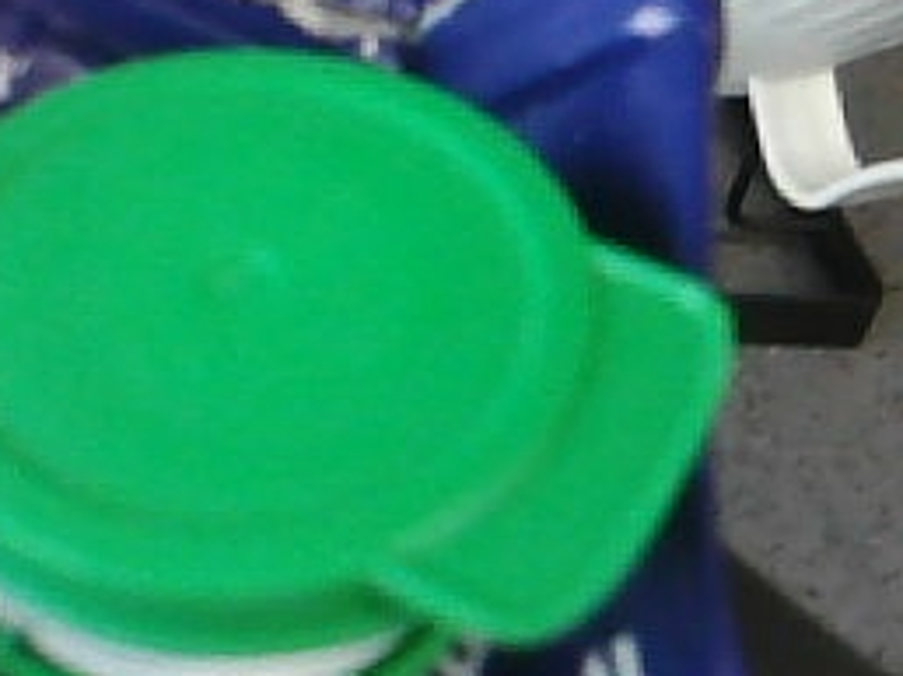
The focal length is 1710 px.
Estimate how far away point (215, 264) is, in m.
0.07
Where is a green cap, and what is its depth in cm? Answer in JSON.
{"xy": [264, 359], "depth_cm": 7.2}
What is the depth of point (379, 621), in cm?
7.0
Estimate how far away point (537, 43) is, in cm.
8.4
